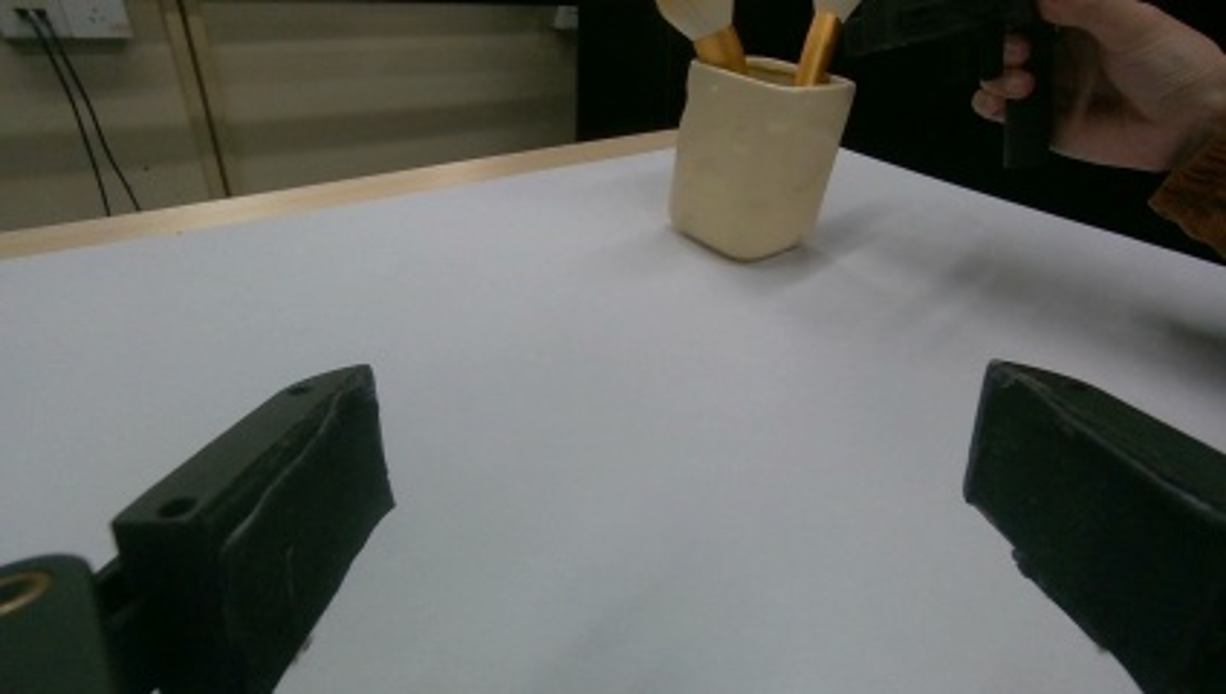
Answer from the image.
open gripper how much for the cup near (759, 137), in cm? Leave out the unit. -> 9.9
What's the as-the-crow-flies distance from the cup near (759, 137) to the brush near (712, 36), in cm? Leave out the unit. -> 6.7
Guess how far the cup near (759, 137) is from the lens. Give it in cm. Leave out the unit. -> 35.5
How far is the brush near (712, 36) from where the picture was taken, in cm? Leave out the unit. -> 36.2
